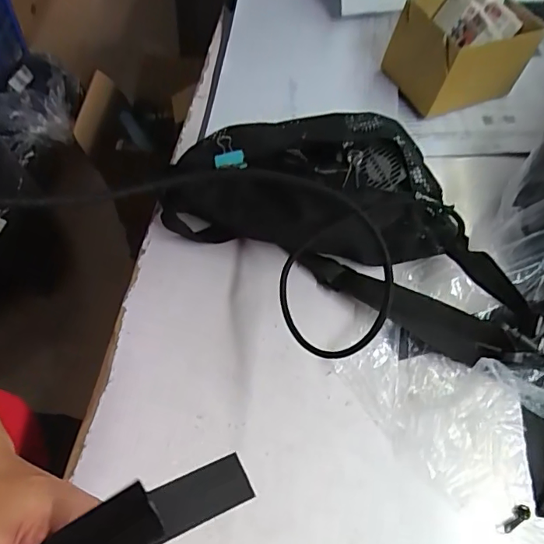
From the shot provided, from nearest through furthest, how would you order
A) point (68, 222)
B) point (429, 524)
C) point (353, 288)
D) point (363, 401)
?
point (429, 524)
point (363, 401)
point (353, 288)
point (68, 222)

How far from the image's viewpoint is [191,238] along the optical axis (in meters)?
0.486

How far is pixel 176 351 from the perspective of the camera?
42.5 cm

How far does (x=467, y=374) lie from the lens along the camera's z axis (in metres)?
0.423

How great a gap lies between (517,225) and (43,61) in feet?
4.876

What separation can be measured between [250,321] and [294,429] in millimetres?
105

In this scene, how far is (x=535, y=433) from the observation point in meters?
0.405

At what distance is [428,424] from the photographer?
1.299ft

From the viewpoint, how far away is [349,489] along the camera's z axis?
0.369 m

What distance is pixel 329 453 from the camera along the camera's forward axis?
15.04 inches

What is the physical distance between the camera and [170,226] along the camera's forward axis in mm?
471

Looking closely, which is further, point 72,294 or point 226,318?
point 72,294

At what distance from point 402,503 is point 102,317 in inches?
44.91

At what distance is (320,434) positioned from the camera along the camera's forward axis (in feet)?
1.281

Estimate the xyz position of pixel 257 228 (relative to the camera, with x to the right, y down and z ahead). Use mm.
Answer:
(-15, -39, 459)

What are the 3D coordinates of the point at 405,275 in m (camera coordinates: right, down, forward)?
(0.126, 0.004, 0.478)

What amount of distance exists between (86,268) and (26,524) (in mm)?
1195

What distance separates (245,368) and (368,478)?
0.438ft

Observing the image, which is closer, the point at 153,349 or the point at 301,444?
the point at 301,444

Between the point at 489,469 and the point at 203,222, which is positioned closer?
the point at 489,469

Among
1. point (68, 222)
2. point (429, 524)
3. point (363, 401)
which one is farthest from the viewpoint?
point (68, 222)

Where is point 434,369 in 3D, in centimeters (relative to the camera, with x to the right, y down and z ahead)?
(13.8, 8.4, 42.2)

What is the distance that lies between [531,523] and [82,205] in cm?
124.2
